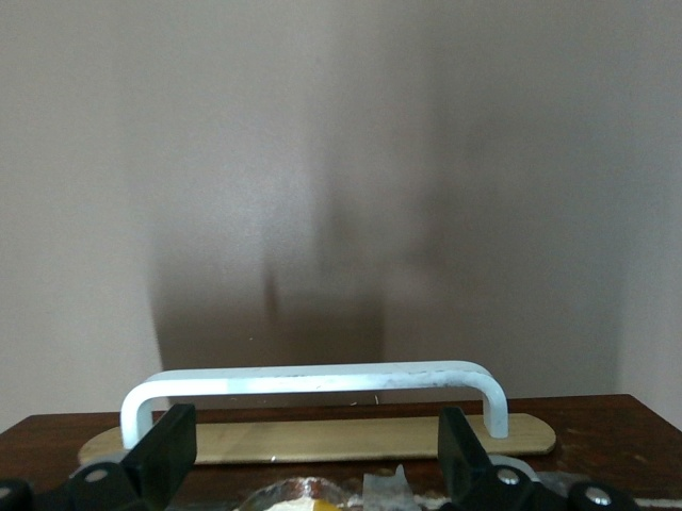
How far is the point at (x=230, y=135) from where the picture was taken?
[A] 11.5 in [B] 22.2 in [C] 42.7 in [D] 6.0 in
A
which is deeper the point at (x=223, y=429) or the point at (x=173, y=65)
[A] the point at (x=173, y=65) [B] the point at (x=223, y=429)
A
From this vantage point, how far off is the point at (x=20, y=231)?
[A] 23.0 in [B] 6.6 in [C] 3.5 in [D] 12.3 in
D
How far back from the lens is the point at (x=17, y=358)?
[A] 28.8 in [B] 13.1 in
B
How far are the point at (x=655, y=79) and the point at (x=173, y=65) from each other?
[A] 7.4 in [B] 12.9 in
B
